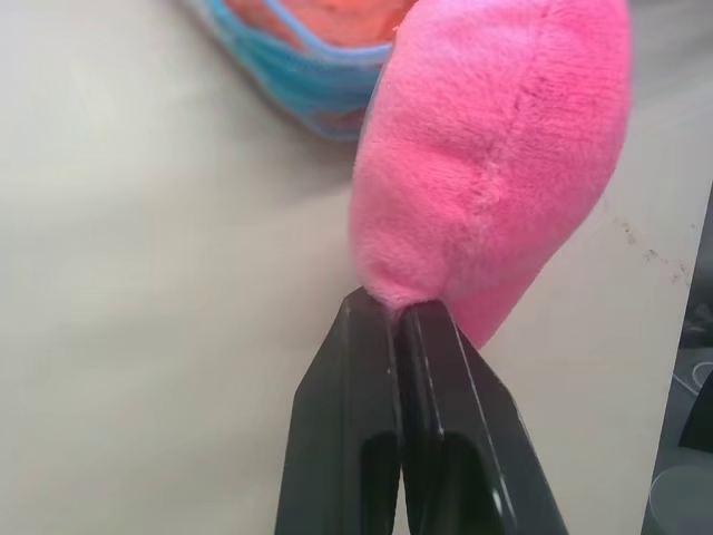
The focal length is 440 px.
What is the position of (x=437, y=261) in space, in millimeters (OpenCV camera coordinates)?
(15, -1, 79)

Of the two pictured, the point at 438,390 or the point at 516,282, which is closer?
the point at 438,390

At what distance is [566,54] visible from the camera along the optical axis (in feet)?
0.248

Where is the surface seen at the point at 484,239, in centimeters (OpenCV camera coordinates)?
(2.3, -0.6, 8.0)

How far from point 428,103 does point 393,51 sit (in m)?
0.019

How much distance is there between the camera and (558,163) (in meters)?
0.079

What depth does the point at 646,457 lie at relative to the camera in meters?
0.161

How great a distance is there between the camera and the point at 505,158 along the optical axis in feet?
0.250

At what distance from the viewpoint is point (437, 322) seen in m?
0.073

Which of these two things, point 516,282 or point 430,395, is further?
point 516,282

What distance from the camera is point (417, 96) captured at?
0.259 ft

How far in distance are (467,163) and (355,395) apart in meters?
0.044

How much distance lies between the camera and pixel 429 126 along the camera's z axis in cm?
7.7

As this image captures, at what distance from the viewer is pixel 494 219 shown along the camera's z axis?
0.079m

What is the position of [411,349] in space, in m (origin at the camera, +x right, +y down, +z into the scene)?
(0.009, 0.013, 0.070)

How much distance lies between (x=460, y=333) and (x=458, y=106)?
39 millimetres

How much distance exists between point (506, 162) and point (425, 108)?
0.017 m

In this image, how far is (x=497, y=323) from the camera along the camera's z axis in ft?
0.334

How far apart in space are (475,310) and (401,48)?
2.14 inches
